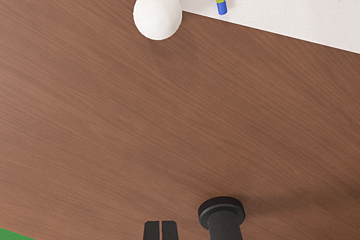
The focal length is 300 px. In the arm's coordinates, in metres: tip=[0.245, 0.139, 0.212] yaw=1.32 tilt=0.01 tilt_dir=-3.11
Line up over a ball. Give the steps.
Ball: pixel (157, 17)
Where the gripper would land: (158, 28)
Gap right in the image ~ 0.000 m
Gap up in the image ~ 0.011 m
Image right, in the arm's axes = (cos(yaw), sin(yaw)) = (cos(1.32), sin(1.32)) = (0.248, 0.969)
Image up, in the arm's axes = (-sin(yaw), cos(yaw)) = (-0.969, 0.248)
Move = gap right * image right + gap up * image up = 0.000 * (0.248, 0.969) + 0.011 * (-0.969, 0.248) = (-0.011, 0.003) m
Goal = tip + move = (0.245, 0.139) + (-0.011, 0.003) = (0.234, 0.142) m
Length of the move = sqrt((-0.011)**2 + 0.003**2) = 0.011 m
Lined up before moving (within 0.02 m)? 0.011 < 0.02, so yes
